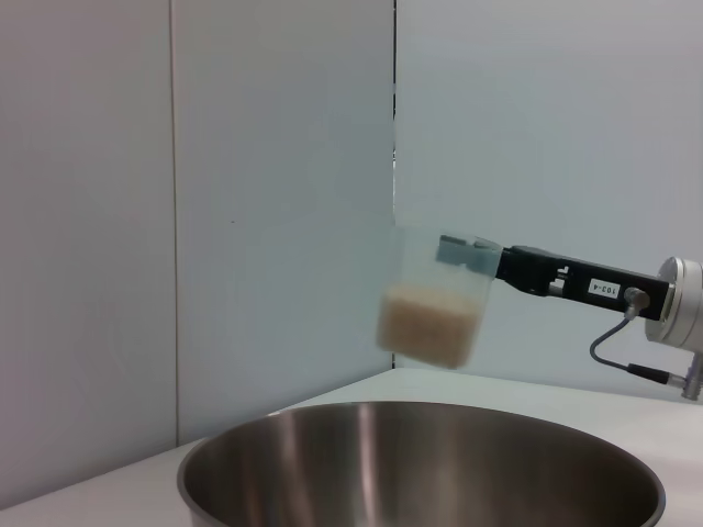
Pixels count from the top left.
**So how far away from us is the point at (375, 133) in this picture, in centimetres? Return JSON.**
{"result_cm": 87.0}

**So how far away from us is the point at (392, 403) in this picture, in centimetres? Return JSON.**
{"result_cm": 41.2}

**So how far away from us is the point at (198, 406) in this picture, in centimetres? Return JSON.**
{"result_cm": 64.4}

**So how far away from us is the point at (492, 34) in this picture, in centimetres? Return JSON.**
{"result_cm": 83.1}

**So how far away from us is the point at (108, 257) in this picture, in centimetres? Return JSON.**
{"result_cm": 55.3}

